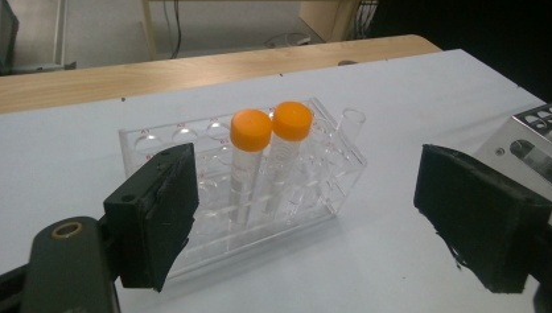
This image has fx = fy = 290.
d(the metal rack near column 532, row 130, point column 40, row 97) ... 52 centimeters.
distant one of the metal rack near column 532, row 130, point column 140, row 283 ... The metal rack near column 532, row 130.
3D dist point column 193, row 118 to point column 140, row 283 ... 26 centimeters.
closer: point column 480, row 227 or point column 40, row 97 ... Point column 480, row 227.
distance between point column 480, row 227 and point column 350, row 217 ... 19 centimeters.
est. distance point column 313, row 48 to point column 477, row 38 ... 85 centimeters.
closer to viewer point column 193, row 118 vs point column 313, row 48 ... Point column 193, row 118.
